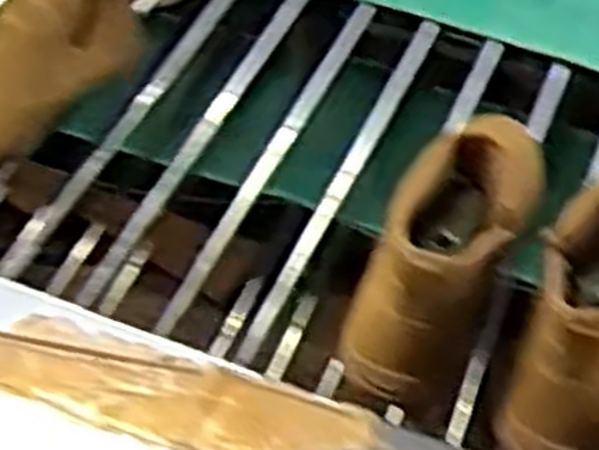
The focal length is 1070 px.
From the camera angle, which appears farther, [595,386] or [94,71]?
[94,71]

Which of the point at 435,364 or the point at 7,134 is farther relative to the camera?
the point at 435,364

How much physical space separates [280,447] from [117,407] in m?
0.118

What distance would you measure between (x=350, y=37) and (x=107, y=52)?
0.255 m

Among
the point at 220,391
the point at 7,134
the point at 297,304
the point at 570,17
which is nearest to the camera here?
the point at 220,391

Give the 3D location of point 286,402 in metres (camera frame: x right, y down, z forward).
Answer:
(-0.009, 0.126, 0.756)

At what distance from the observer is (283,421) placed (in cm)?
74.4

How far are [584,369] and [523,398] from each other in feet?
0.214

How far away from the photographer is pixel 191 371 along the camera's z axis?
771 mm

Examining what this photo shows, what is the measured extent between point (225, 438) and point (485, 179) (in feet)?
0.830

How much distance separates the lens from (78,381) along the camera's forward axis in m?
0.756

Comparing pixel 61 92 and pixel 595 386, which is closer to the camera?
pixel 595 386

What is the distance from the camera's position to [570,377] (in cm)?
69.6

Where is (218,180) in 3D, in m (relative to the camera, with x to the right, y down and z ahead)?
(-0.098, -0.054, 1.303)

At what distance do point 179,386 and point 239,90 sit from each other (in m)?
0.333

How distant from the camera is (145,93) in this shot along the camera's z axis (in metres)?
1.016

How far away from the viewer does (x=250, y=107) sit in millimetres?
1218

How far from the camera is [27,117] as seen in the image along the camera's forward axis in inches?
34.35

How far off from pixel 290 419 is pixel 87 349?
0.511 ft

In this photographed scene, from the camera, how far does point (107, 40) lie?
0.924 meters

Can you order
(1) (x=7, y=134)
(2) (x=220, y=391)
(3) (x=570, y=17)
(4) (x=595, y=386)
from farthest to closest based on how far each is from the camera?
(3) (x=570, y=17) → (1) (x=7, y=134) → (2) (x=220, y=391) → (4) (x=595, y=386)

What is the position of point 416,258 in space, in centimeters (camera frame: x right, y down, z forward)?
(7.6, 2.1, 68.4)

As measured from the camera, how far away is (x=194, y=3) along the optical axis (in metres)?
1.031
